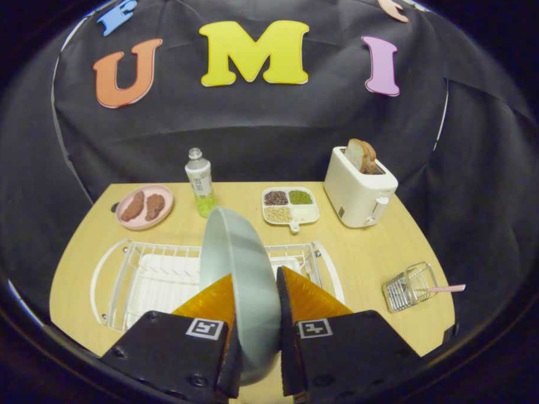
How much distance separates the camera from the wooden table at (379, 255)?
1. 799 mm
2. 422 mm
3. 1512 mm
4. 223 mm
2

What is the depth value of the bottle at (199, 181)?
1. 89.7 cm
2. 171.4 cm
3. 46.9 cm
3

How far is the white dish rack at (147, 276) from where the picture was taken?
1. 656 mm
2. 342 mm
2

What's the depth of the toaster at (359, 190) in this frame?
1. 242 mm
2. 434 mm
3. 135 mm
2

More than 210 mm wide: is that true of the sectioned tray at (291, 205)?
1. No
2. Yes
1

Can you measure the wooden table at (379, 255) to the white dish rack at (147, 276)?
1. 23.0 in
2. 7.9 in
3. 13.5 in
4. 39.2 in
1

